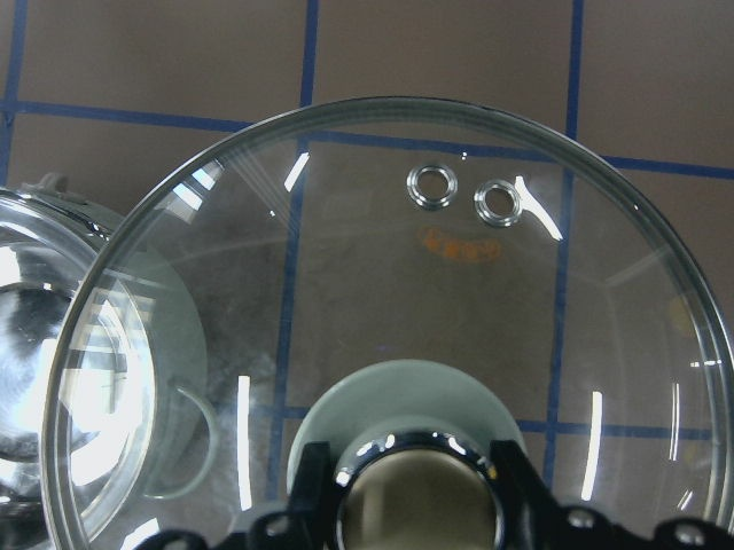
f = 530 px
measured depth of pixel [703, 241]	47.6 centimetres
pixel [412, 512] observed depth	12.4 centimetres
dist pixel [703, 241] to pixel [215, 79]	45.3 centimetres
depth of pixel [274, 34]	45.4 centimetres
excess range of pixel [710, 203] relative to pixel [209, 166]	27.8 centimetres
